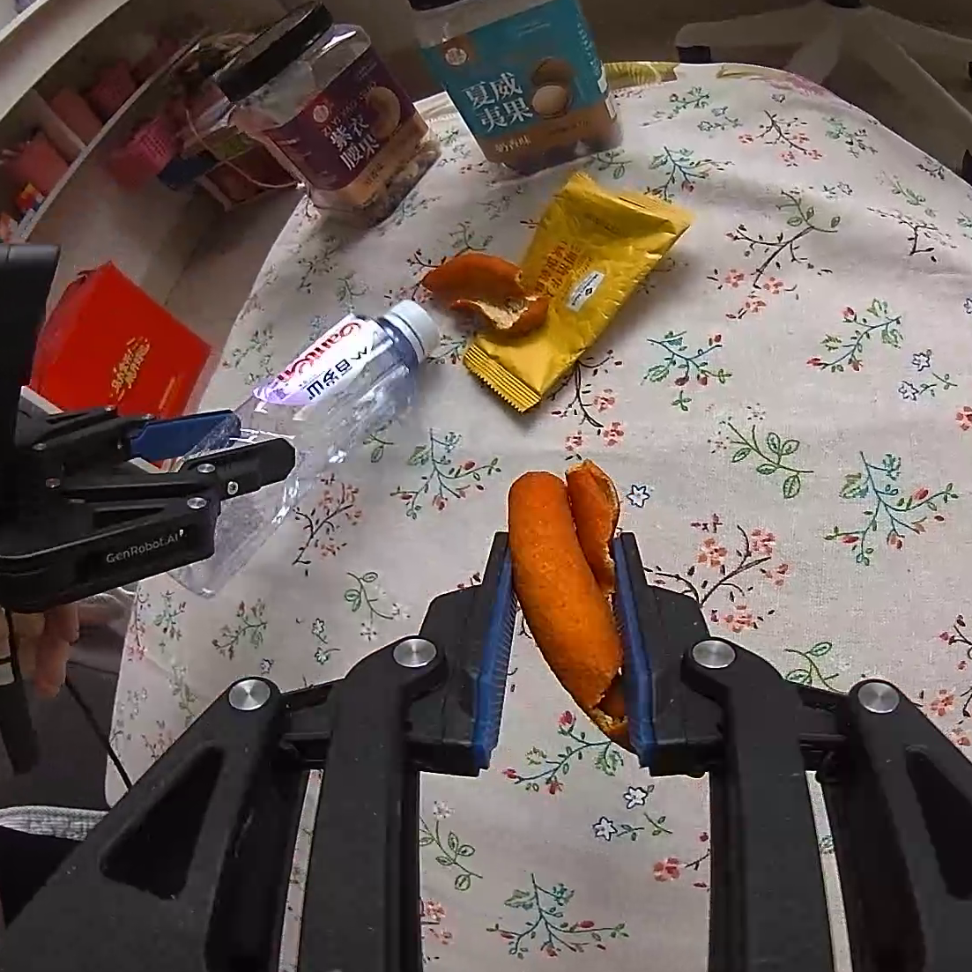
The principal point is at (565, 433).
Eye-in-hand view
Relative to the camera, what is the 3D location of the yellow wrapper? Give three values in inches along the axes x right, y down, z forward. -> (0.6, -3.6, 10.6)
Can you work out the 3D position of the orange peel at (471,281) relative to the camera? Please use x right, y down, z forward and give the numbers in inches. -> (-2.0, -2.9, 11.3)
